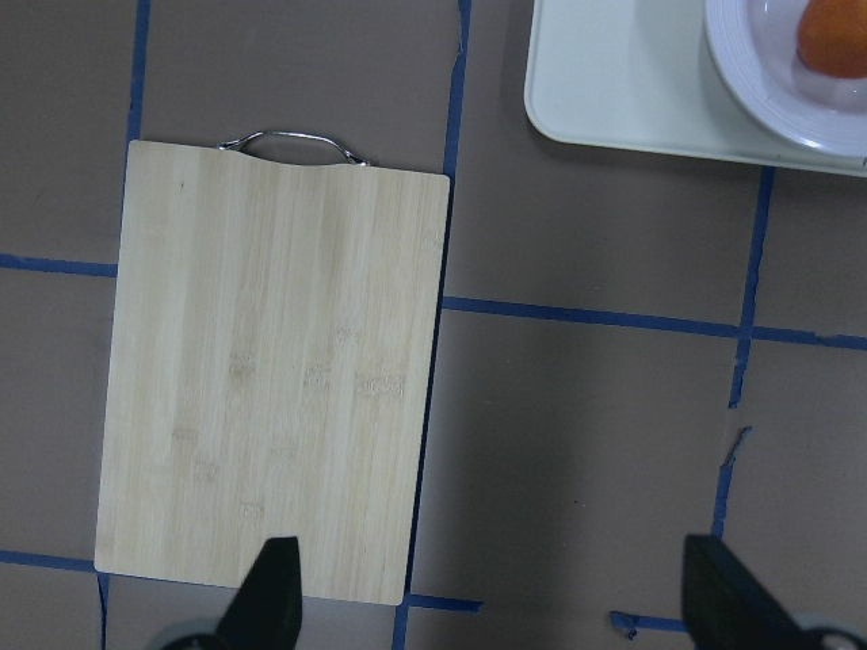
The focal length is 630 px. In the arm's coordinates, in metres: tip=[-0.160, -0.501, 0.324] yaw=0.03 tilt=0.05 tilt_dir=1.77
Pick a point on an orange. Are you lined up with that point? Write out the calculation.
Orange: at (832, 30)
Spot straight below the gripper: (457, 376)
Offset right in the picture: about 0.257 m
Offset up in the picture: about 0.239 m
Picture right, in the arm's axes = (cos(yaw), sin(yaw)) = (cos(0.03), sin(0.03)) = (1.000, 0.030)
Picture up, in the arm's axes = (-sin(yaw), cos(yaw)) = (-0.030, 1.000)
Move = offset right * picture right + offset up * picture up = 0.257 * (1.000, 0.030) + 0.239 * (-0.030, 1.000) = (0.250, 0.247) m
Target = tip + move = (-0.160, -0.501) + (0.250, 0.247) = (0.090, -0.254) m
Length of the move = sqrt(0.250^2 + 0.247^2) = 0.351 m
Lined up (within 0.02 m)? 0.351 >= 0.02, so no
